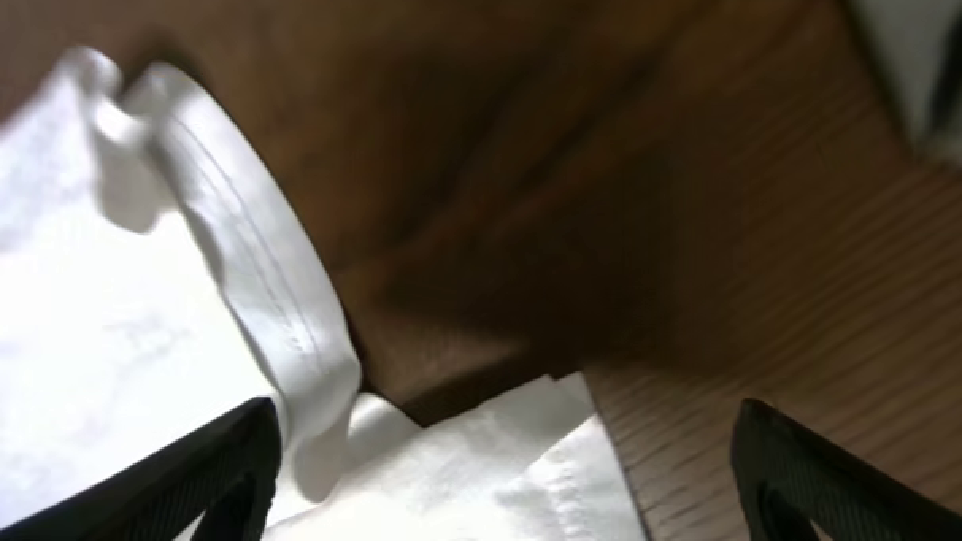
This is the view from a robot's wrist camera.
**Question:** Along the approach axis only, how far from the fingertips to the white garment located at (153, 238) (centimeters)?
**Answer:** Around 8.1 cm.

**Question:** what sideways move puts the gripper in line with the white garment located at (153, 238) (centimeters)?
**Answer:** Left: 11.5 cm.

